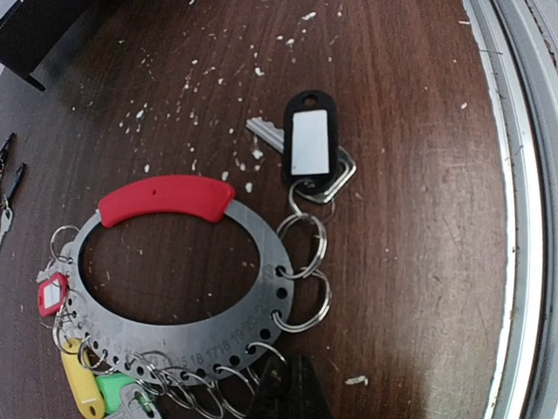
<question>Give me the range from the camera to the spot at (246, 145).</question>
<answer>125 mm</answer>
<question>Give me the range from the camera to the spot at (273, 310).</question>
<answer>102 mm</answer>
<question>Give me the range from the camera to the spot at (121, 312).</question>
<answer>124 mm</answer>
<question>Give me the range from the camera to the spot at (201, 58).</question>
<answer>148 mm</answer>
